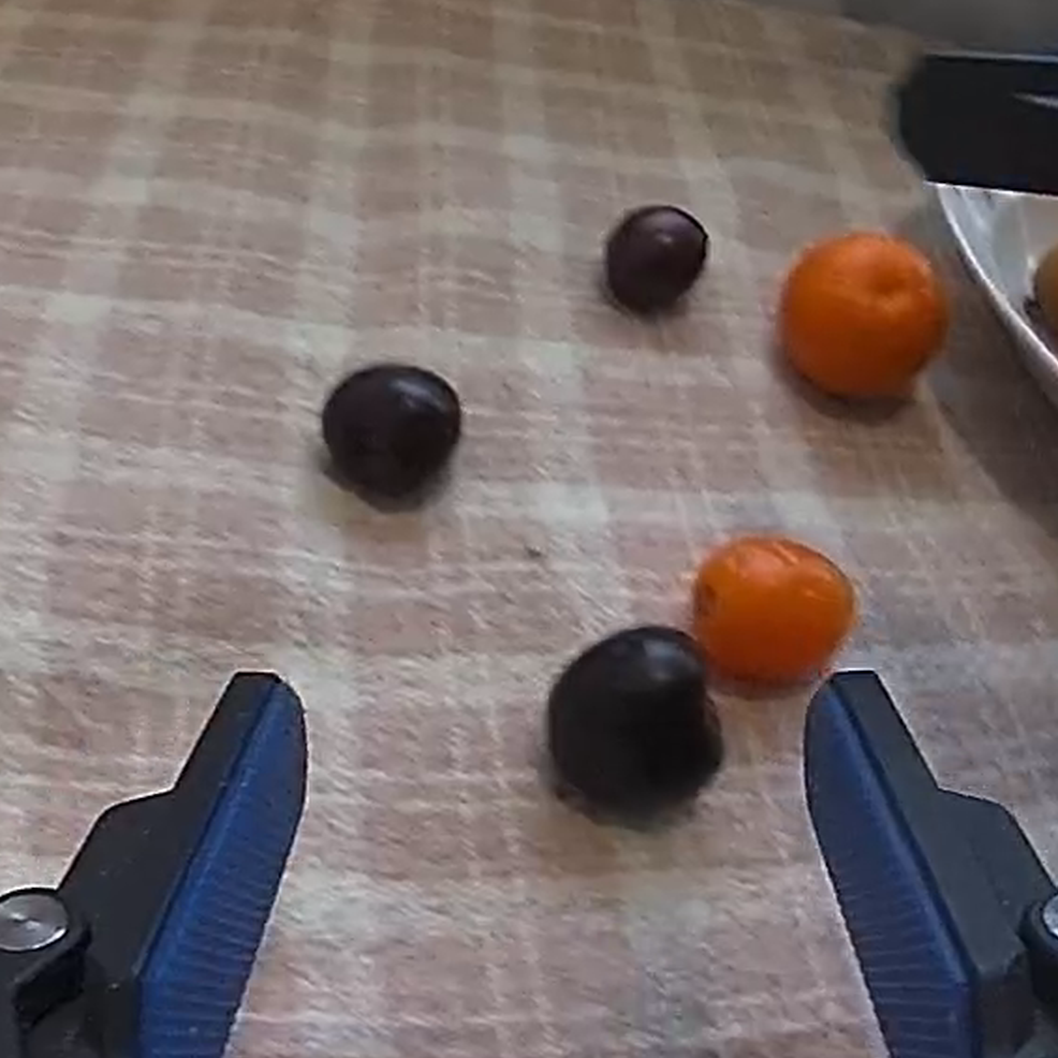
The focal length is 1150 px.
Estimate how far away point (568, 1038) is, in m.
0.140
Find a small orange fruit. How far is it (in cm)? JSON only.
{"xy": [770, 605], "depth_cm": 18.1}
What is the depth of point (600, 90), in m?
0.324
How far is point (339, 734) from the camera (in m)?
0.166
